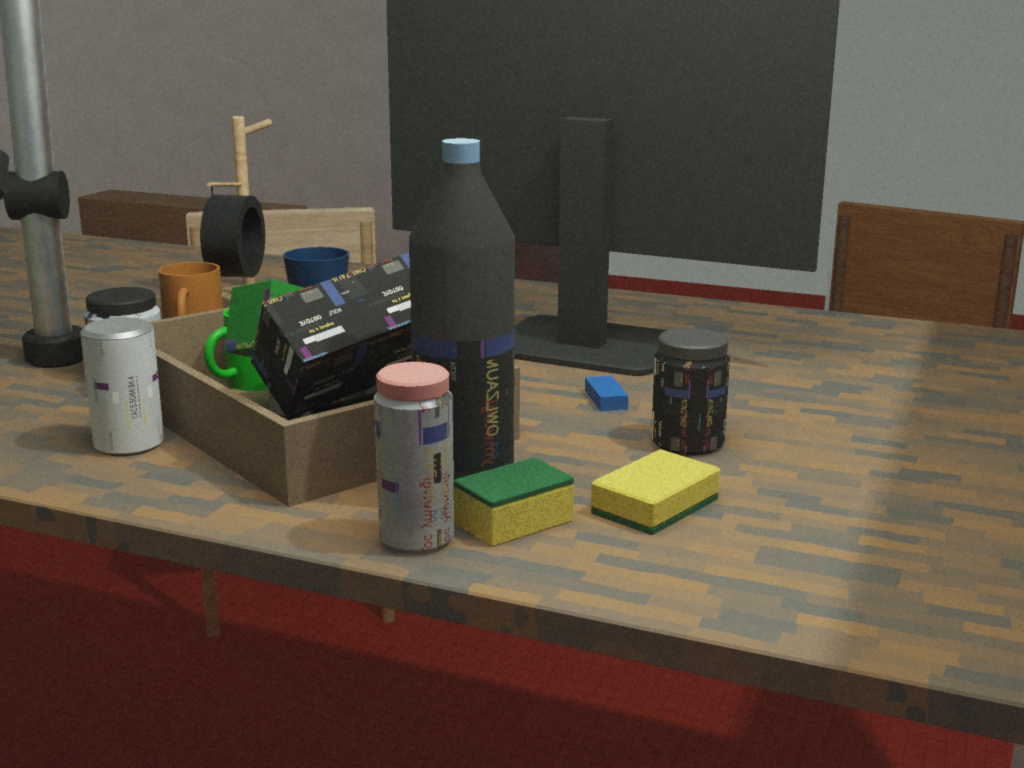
camera range to the can seen at [122, 386] ... 1.14 m
the box seen at [334, 336] distance to camera ... 1.07 m
the spot at pixel [611, 429] range from camera ... 1.24 m
range the sponge seen at [513, 501] to the spot at pixel [708, 242] ... 0.54 m
true distance the box seen at [334, 336] to the spot at pixel [737, 135] ... 0.55 m
